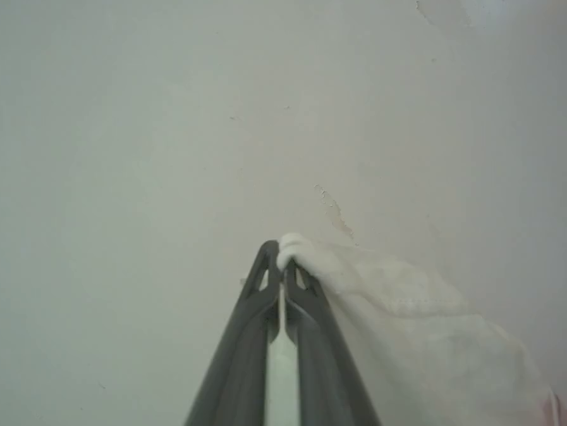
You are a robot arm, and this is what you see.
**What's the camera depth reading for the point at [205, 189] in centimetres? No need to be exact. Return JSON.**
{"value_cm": 23}

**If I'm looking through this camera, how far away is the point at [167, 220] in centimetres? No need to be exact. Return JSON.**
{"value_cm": 23}

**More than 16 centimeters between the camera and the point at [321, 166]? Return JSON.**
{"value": true}

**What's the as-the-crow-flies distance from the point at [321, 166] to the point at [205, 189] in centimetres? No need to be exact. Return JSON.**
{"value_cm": 9}

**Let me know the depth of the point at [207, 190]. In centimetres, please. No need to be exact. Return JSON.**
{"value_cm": 23}

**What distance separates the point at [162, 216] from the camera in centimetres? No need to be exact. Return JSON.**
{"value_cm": 23}

